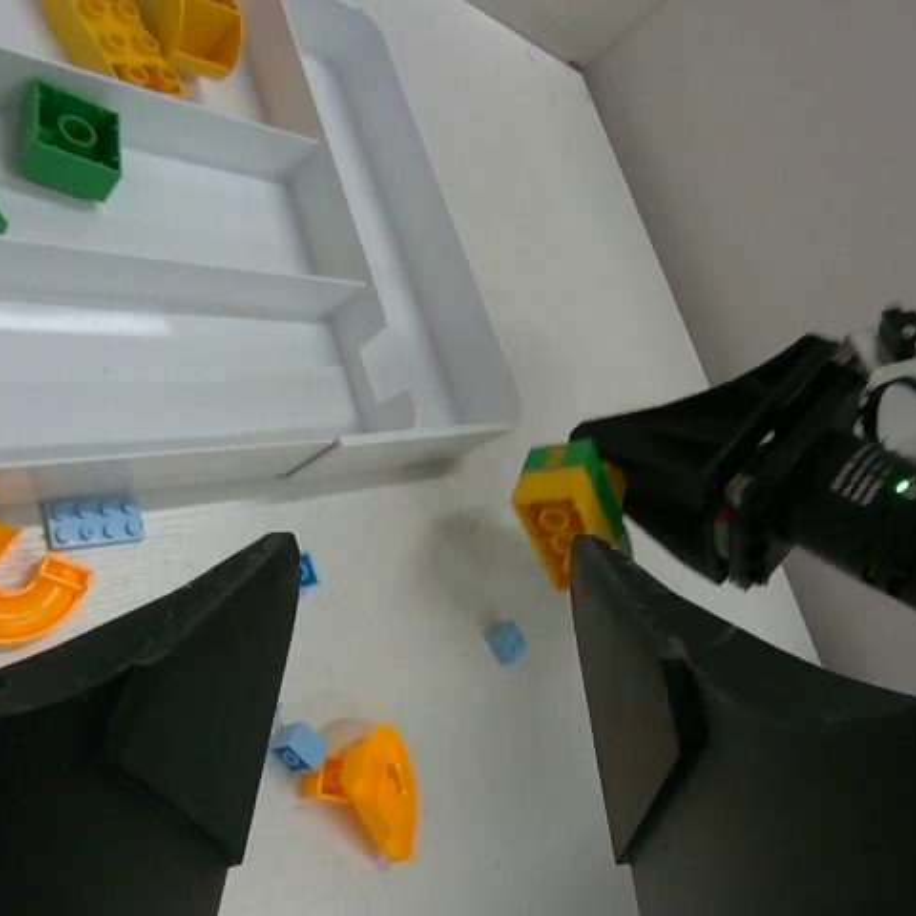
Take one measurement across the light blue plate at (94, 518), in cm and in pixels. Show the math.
Real span ≈ 1.7 cm
Edges: (90, 497), (95, 547)
Span in the image = √((95 - 90)² + (547 - 497)²) = 50 px
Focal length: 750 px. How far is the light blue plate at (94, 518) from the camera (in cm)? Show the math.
Distance = focal length × real span / span in the image = 750 × 1.7 / 50 = 25.5 cm
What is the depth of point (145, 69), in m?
0.322
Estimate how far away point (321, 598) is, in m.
0.317
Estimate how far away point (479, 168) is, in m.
0.556
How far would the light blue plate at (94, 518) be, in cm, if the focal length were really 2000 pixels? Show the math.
Distance = focal length × real span / span in the image = 2000 × 1.7 / 50 = 68.0 cm
